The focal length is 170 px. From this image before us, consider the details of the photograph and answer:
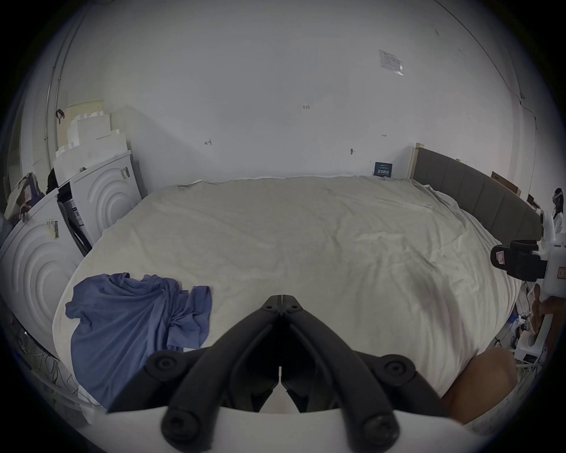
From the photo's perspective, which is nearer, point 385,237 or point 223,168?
point 385,237

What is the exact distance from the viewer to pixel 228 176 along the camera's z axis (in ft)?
3.502

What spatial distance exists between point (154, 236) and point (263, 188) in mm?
562

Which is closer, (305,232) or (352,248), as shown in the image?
(352,248)

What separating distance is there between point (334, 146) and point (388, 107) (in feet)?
1.839

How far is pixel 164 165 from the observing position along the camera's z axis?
0.955 meters

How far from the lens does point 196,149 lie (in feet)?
3.082

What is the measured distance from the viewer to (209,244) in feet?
1.520

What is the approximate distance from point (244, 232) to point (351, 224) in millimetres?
358

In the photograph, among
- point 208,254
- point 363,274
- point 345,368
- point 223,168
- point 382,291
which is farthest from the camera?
point 223,168

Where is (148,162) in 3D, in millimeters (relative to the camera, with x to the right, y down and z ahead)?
(-1010, -486, 918)

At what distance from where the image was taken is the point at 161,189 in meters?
0.876

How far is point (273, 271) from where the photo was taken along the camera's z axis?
386mm

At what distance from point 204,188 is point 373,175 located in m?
1.135

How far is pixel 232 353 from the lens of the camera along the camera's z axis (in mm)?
53

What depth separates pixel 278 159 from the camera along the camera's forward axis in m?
1.042

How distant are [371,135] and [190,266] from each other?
4.286 ft

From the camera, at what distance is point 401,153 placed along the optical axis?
1054 mm

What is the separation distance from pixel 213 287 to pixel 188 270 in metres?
0.094

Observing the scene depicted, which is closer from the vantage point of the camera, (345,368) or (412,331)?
(345,368)

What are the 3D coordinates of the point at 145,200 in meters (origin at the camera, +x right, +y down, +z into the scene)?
(-0.811, -0.153, 0.755)

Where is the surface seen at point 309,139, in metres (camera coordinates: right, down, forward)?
(0.174, -0.569, 0.987)

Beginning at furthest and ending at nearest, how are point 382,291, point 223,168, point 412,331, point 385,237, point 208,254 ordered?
point 223,168 → point 385,237 → point 208,254 → point 382,291 → point 412,331
